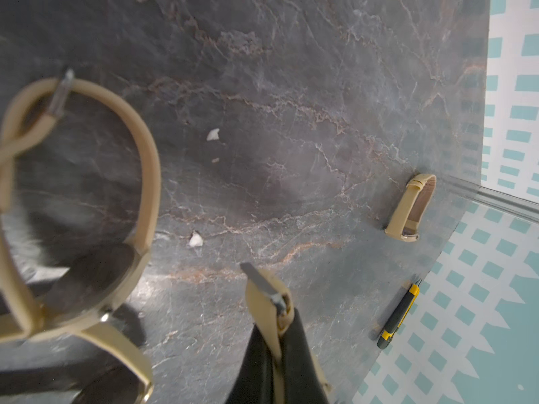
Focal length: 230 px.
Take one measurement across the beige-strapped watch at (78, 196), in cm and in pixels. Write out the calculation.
True size: about 7.7 cm
Opposite edges: (56, 336), (97, 84)
Size in the image = sqrt((97 - 56)^2 + (336 - 84)^2) = 255 px
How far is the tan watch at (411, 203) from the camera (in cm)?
26.7
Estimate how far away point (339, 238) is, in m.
0.221
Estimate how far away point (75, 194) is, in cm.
8.6
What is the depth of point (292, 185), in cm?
15.5
